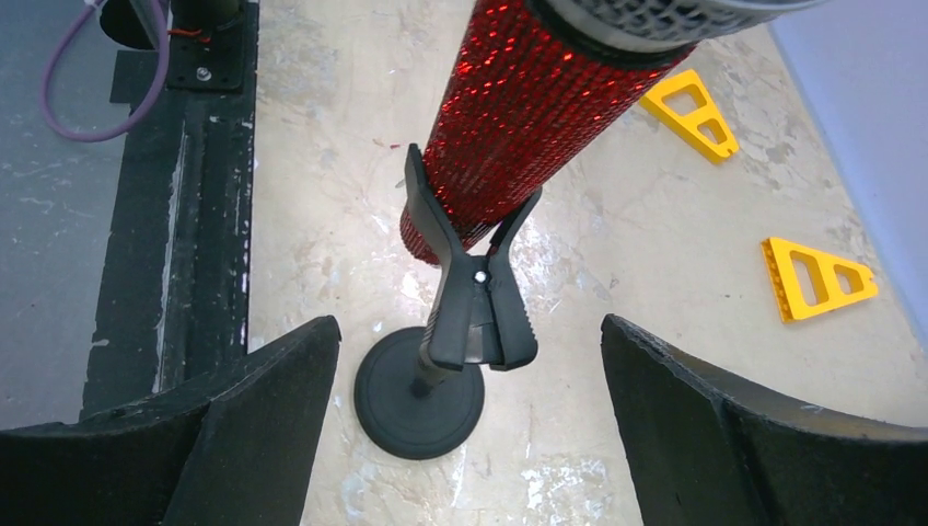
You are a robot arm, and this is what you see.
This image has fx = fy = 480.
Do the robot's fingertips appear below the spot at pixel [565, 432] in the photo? No.
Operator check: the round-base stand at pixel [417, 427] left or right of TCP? To center on the round-base stand, the arm must translate left.
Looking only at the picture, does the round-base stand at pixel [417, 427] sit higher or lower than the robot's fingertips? The round-base stand at pixel [417, 427] is lower in the picture.
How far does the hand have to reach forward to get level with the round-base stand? The gripper's remaining advance to be level with the round-base stand is 87 millimetres.
